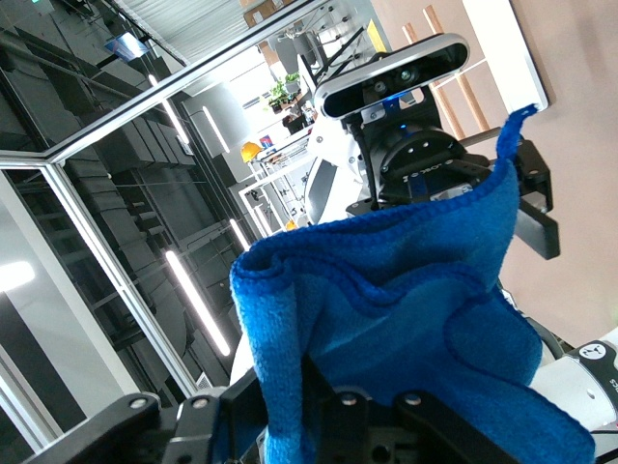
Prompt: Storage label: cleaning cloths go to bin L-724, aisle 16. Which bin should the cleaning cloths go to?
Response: The cleaning cloths should go to bin L-724.

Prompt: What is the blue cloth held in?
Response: The black gripper

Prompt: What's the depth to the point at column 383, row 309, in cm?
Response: 12.1 cm

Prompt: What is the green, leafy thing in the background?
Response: It is a plant.

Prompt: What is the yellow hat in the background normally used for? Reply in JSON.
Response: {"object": "hard hat", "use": "protecting the head"}

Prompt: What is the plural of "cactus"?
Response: The plural of "cactus" is "cacti" or "cactuses".

